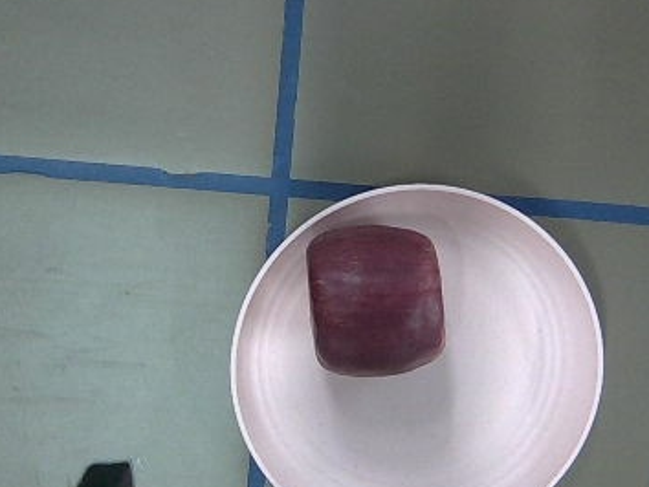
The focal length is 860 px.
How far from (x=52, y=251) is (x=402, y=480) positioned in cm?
22.8

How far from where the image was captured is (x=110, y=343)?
46.5 centimetres

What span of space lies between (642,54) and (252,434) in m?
0.286

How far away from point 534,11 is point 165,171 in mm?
209

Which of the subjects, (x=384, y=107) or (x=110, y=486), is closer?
(x=110, y=486)

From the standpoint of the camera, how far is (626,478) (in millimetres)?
483

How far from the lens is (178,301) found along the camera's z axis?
1.521ft

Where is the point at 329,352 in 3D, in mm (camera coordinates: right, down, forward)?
(2, 50, 395)

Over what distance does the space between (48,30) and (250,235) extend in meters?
0.147

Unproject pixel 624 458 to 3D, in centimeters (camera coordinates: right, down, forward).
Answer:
(17.0, 12.2, 48.1)

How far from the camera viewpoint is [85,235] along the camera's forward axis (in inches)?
18.01

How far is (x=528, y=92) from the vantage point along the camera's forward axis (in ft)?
1.487

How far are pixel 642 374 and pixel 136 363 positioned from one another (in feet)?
0.919

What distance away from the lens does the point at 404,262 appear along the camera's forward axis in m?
0.392

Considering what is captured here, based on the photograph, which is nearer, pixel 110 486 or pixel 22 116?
pixel 110 486

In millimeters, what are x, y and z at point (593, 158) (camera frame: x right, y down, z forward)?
(143, -45, 458)

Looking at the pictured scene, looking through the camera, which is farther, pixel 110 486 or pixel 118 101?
pixel 118 101

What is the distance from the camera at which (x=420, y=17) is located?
0.447 m

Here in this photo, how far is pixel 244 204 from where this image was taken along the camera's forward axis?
458 millimetres

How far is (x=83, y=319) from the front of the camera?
46.3 cm

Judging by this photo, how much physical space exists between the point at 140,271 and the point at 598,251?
0.248m
